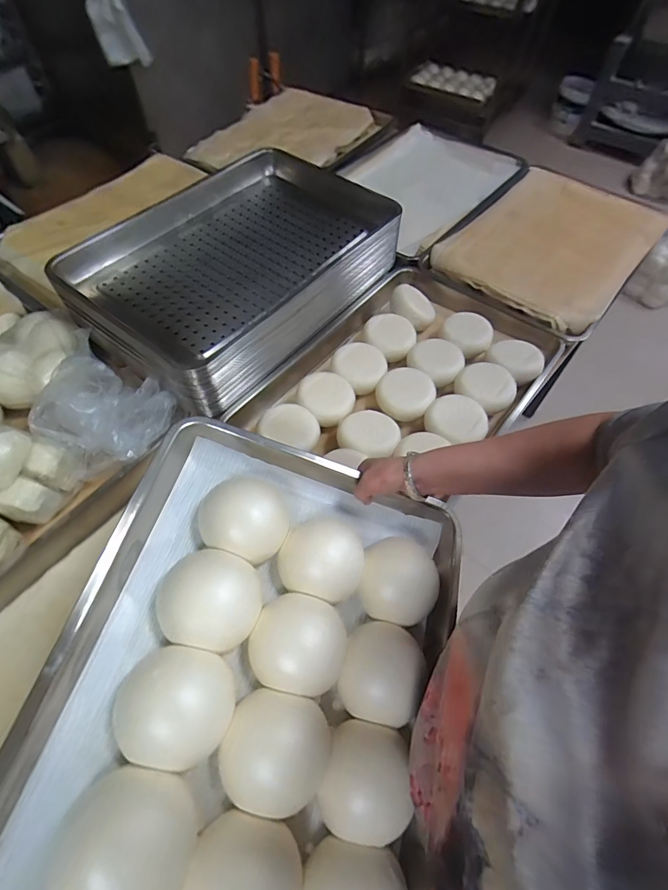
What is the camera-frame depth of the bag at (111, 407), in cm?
69.0
